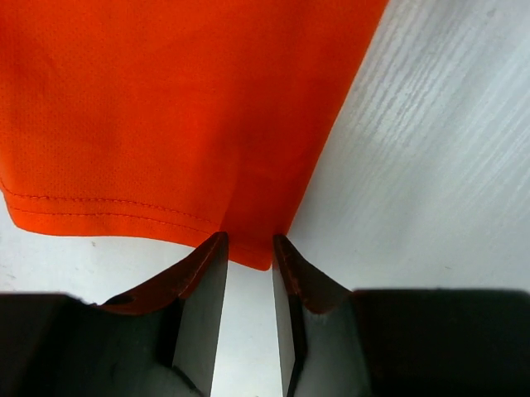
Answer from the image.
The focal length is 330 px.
What's the straight-line gap from fingertip to the orange cloth located at x=168, y=120? Measure in meters. Leave out the unit.
Answer:
0.063
